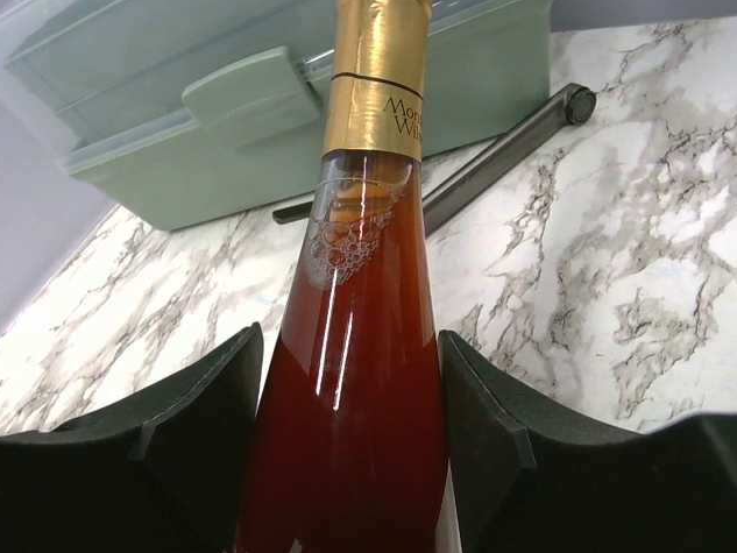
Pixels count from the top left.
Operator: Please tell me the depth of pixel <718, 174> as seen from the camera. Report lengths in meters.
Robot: Close to 0.275 m.
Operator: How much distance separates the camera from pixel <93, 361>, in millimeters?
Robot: 415 mm or so.
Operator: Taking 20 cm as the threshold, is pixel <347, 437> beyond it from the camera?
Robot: No
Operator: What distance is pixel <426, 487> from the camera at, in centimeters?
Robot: Close to 11.6 cm.
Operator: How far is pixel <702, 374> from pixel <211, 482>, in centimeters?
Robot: 22.9 cm
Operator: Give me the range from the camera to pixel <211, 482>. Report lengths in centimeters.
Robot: Roughly 10.0 cm.
